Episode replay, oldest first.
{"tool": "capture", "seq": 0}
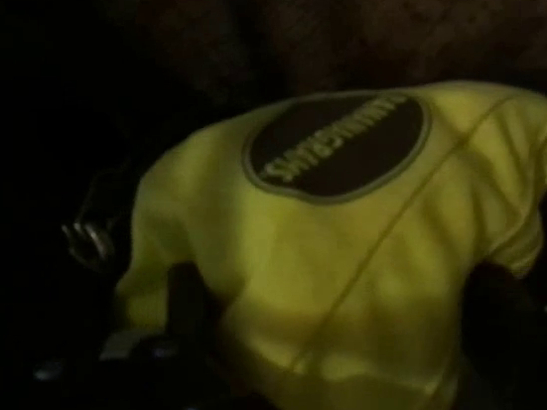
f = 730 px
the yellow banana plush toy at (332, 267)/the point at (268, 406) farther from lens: yellow banana plush toy at (332, 267)
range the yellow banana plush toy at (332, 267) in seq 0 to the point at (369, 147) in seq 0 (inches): 1
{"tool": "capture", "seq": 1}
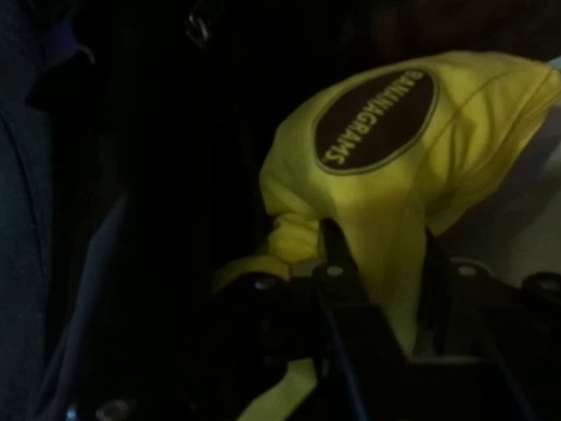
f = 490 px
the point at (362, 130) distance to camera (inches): 6
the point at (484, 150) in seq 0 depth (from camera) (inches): 6
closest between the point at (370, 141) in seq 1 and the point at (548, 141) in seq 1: point at (370, 141) in seq 1
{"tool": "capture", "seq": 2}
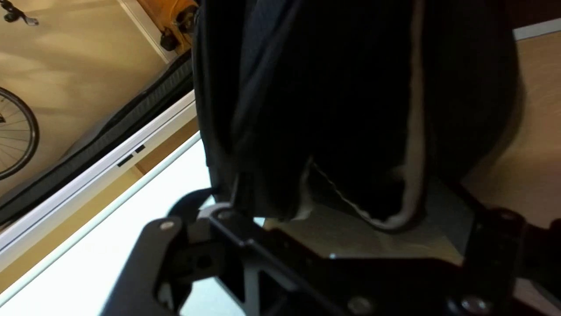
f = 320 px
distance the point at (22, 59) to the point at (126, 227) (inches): 106
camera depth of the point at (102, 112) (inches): 110
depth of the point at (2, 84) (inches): 96
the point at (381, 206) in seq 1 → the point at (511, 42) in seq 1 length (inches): 6
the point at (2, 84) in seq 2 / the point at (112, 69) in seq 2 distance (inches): 31
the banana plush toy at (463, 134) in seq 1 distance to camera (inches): 6
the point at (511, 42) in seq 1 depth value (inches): 9
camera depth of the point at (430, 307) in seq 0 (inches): 6
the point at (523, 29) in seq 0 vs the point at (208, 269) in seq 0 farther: point at (523, 29) in seq 0
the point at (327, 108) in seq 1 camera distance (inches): 6
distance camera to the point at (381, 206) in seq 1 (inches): 5
